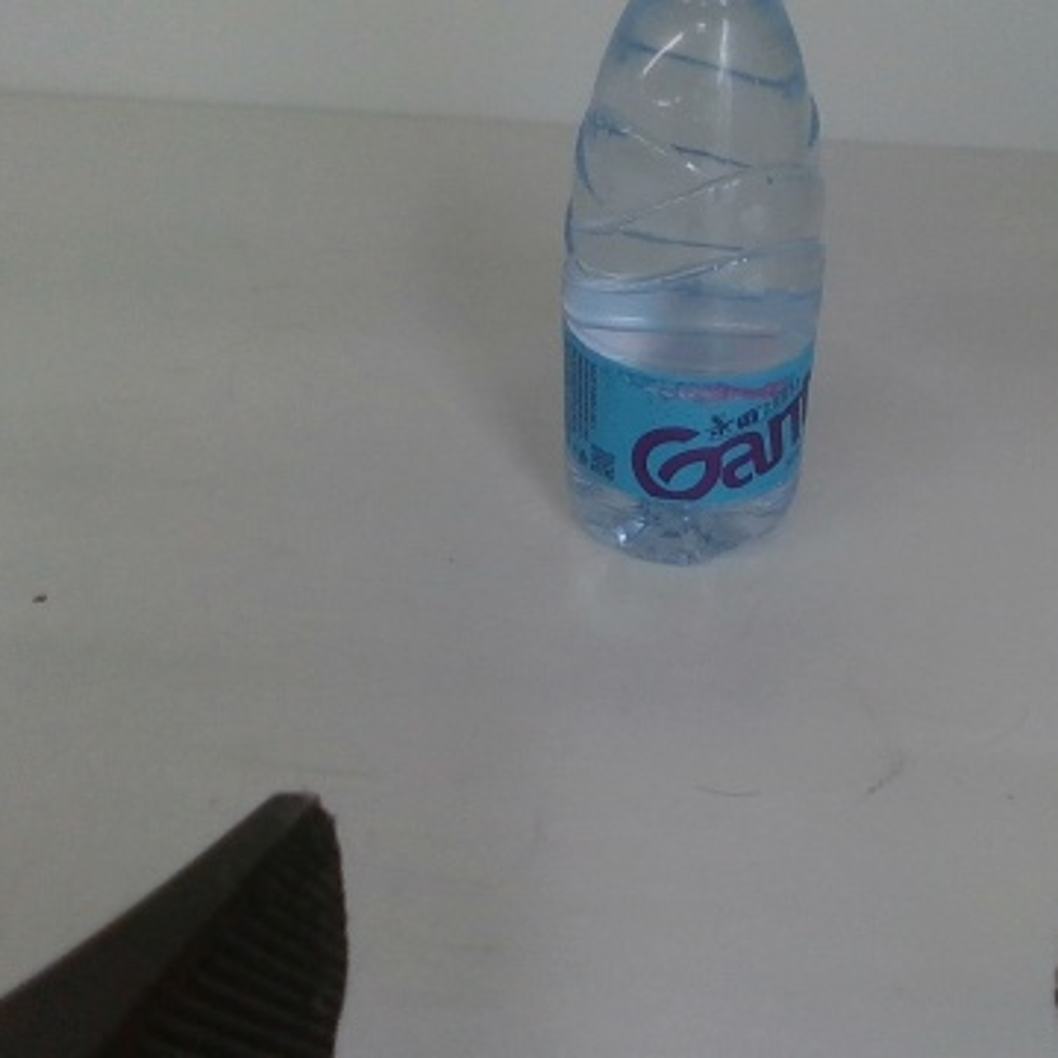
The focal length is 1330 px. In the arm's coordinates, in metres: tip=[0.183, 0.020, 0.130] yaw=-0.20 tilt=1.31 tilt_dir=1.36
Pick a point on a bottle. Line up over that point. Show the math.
Bottle: pixel (697, 192)
Going straight down, the gripper lands: below the image
Gap right in the image ≈ 0.006 m
Gap up in the image ≈ 0.206 m
Image right, in the arm's axes = (cos(yaw), sin(yaw)) = (cos(-0.20), sin(-0.20)) = (0.980, -0.199)
Image up, in the arm's axes = (-sin(yaw), cos(yaw)) = (0.199, 0.980)
Move = gap right × image right + gap up × image up = 0.006 × (0.980, -0.199) + 0.206 × (0.199, 0.980) = (0.047, 0.201) m
Target = tip + move = (0.183, 0.020) + (0.047, 0.201) = (0.230, 0.221) m
Distance to move = √(0.047² + 0.201²) = 0.206 m
Lined up to begin with (within 0.02 m)? 0.206 ≥ 0.02, so no
